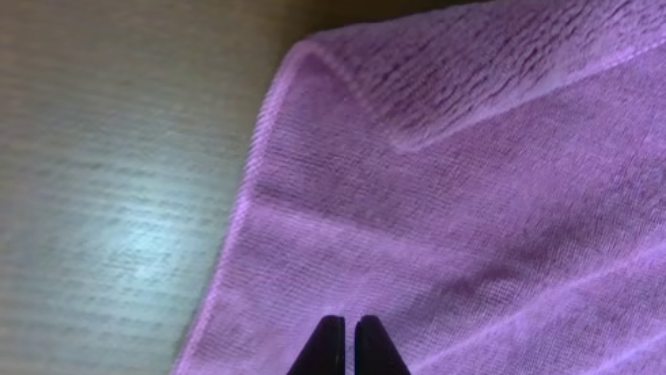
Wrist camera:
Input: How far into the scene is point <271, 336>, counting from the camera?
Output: The camera is 0.176 meters from point <271, 336>.
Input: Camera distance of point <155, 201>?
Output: Roughly 0.158 meters from the viewpoint.
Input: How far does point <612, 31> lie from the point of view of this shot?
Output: 0.151 meters, roughly.
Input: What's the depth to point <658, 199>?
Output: The depth is 0.174 meters.
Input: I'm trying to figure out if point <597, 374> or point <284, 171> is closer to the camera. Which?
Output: Point <284, 171>, I think.
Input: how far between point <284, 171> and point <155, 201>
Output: Just about 0.047 meters.
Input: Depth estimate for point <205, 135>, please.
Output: About 0.153 meters from the camera.
